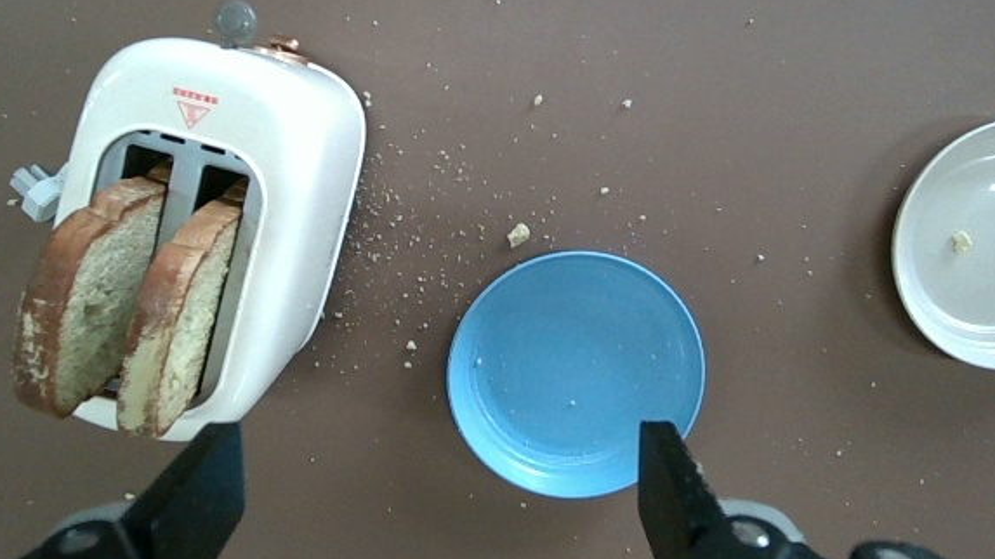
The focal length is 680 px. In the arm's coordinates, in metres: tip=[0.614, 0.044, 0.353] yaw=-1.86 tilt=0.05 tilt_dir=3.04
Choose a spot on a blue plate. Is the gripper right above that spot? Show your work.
Blue plate: pixel (577, 348)
Spot straight below the gripper: (468, 199)
Offset right in the image ≈ 0.083 m
Offset up in the image ≈ -0.119 m
Image right, in the arm's axes = (cos(yaw), sin(yaw)) = (cos(-1.86), sin(-1.86)) = (-0.285, -0.958)
Image up, in the arm's axes = (-sin(yaw), cos(yaw)) = (0.958, -0.285)
Move = offset right × image right + offset up × image up = 0.083 × (-0.285, -0.958) + (-0.119) × (0.958, -0.285) = (-0.138, -0.046) m
New position = tip + move = (0.614, 0.044) + (-0.138, -0.046) = (0.476, -0.002) m
Distance to move = √((-0.138)² + (-0.046)²) = 0.145 m
Lined up (within 0.02 m)? 0.145 ≥ 0.02, so no
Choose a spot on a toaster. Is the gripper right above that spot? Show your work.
Toaster: pixel (230, 111)
Spot straight below the gripper: (468, 199)
Offset right in the image ≈ -0.119 m
Offset up in the image ≈ 0.074 m
Image right, in the arm's axes = (cos(yaw), sin(yaw)) = (cos(-1.86), sin(-1.86)) = (-0.285, -0.958)
Image up, in the arm's axes = (-sin(yaw), cos(yaw)) = (0.958, -0.285)
Move = offset right × image right + offset up × image up = -0.119 × (-0.285, -0.958) + 0.074 × (0.958, -0.285) = (0.105, 0.093) m
New position = tip + move = (0.614, 0.044) + (0.105, 0.093) = (0.719, 0.137) m
Distance to move = √(0.105² + 0.093²) = 0.140 m
Lined up (within 0.02 m)? 0.140 ≥ 0.02, so no
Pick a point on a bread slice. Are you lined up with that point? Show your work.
Bread slice: pixel (80, 295)
Spot straight below the gripper: (468, 199)
Offset right in the image ≈ -0.171 m
Offset up in the image ≈ -0.005 m
Image right, in the arm's axes = (cos(yaw), sin(yaw)) = (cos(-1.86), sin(-1.86)) = (-0.285, -0.958)
Image up, in the arm's axes = (-sin(yaw), cos(yaw)) = (0.958, -0.285)
Move = offset right × image right + offset up × image up = -0.171 × (-0.285, -0.958) + (-0.005) × (0.958, -0.285) = (0.044, 0.165) m
New position = tip + move = (0.614, 0.044) + (0.044, 0.165) = (0.658, 0.209) m
Distance to move = √(0.044² + 0.165²) = 0.171 m
Lined up (within 0.02 m)? 0.171 ≥ 0.02, so no
